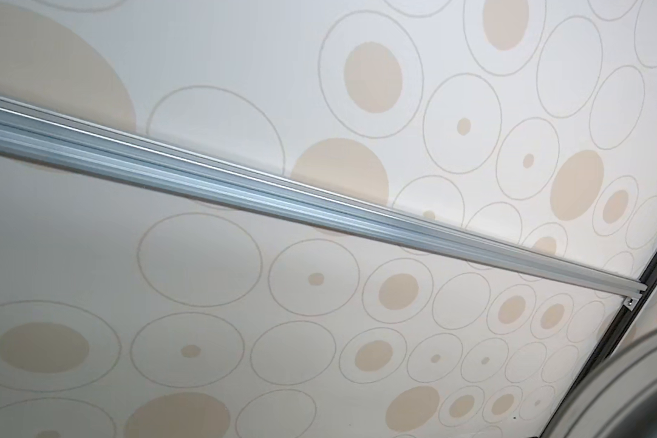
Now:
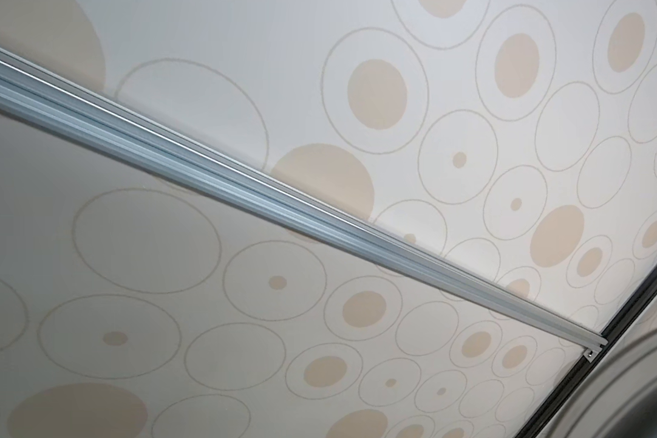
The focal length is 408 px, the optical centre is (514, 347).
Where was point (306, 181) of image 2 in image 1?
[323, 178]
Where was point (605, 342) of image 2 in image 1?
[645, 288]
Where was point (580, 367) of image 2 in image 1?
[621, 317]
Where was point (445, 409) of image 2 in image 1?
[492, 377]
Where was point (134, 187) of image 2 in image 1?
[178, 213]
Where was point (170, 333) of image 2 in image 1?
[234, 339]
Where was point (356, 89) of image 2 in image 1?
[352, 77]
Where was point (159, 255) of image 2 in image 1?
[211, 271]
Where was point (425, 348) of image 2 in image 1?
[462, 320]
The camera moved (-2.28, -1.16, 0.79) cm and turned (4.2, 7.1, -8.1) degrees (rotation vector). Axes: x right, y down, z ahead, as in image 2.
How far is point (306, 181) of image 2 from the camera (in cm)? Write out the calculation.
Same point in image 1: (323, 178)
Lens distortion: small, but non-square pixels can throw off triangulation
Depth by eye ~ 41.6 cm
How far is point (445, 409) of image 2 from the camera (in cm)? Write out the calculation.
Same point in image 1: (492, 377)
Lens distortion: small
Without the rotation = (492, 377) rotated by (-4.2, -7.1, 8.1) degrees = (434, 401)
Disparity in x = 434 - 445 = -11 px
Pixels from centre = 434 - 514 = -80 px
Depth = (focal length * move right - pixels from centre * move ahead) / disparity = (408 * (-2.28) - (-80) * 0.79) / (-11) = (-930.24 - (-63.2)) / (-11) = -867.04 / (-11) = 78.8 cm
